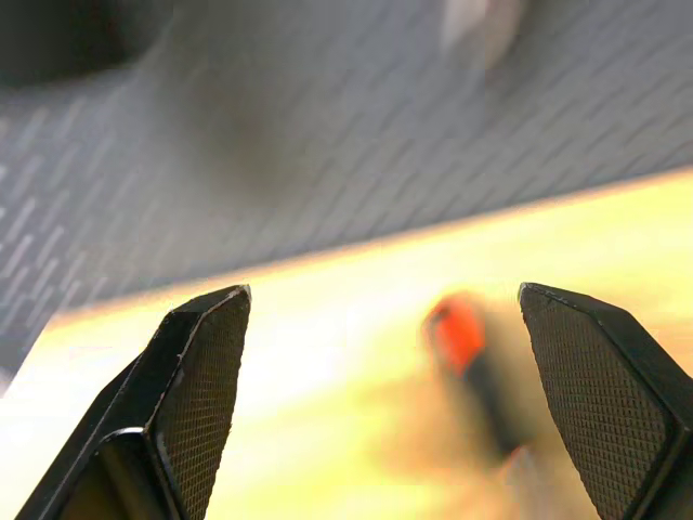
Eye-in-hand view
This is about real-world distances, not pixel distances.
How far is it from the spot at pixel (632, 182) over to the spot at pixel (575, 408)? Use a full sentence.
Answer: Between the spot at pixel (632, 182) and the spot at pixel (575, 408), the distance is 24.8 cm.
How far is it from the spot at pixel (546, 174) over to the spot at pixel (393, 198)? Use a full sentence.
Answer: Between the spot at pixel (546, 174) and the spot at pixel (393, 198), the distance is 10.8 cm.
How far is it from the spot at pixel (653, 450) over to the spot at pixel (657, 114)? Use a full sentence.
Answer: Between the spot at pixel (653, 450) and the spot at pixel (657, 114), the distance is 28.8 cm.
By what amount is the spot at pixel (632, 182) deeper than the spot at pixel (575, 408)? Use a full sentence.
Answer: Relative to the spot at pixel (575, 408), the spot at pixel (632, 182) is further back by 18.9 cm.
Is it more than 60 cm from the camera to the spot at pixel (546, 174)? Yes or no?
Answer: No.
